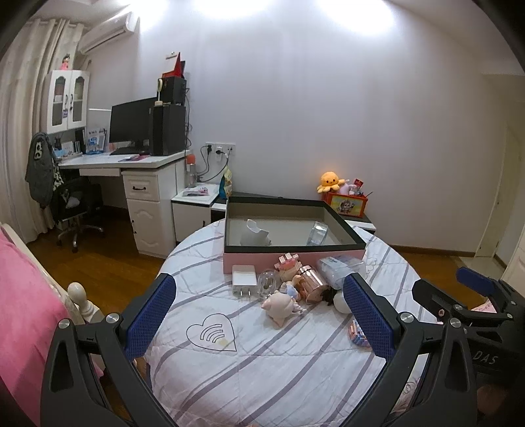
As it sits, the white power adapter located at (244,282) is 0.7 inches tall.
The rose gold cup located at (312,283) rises 1.5 inches from the tabletop.
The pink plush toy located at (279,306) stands 1.3 inches high.
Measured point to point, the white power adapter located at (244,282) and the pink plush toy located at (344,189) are 50.9 inches apart.
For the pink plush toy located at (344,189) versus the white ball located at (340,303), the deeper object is the pink plush toy.
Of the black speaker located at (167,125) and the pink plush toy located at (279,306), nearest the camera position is the pink plush toy.
